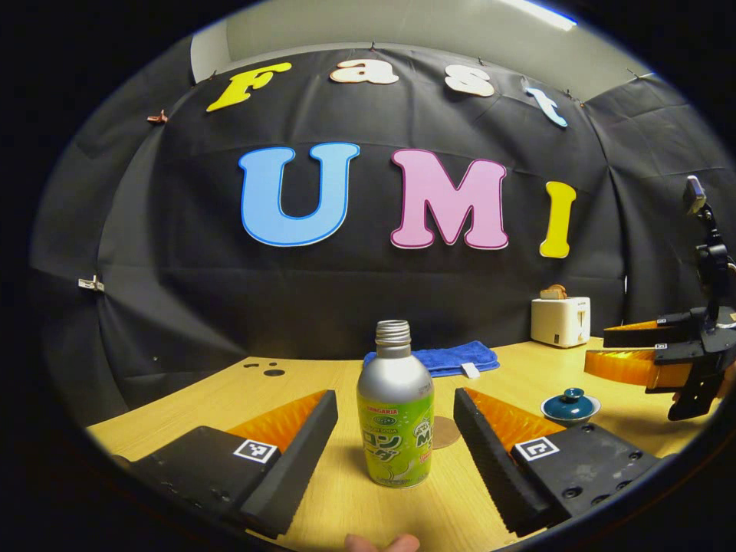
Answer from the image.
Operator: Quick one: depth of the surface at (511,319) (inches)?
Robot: 28.3 in
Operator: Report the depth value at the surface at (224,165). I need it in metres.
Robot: 0.591 m
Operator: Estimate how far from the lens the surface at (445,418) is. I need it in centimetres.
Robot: 28.4 cm
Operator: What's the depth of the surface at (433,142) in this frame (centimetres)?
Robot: 65.1 cm
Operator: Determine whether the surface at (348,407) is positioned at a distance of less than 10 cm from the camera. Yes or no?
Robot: no
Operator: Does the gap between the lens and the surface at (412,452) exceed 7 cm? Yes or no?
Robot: yes
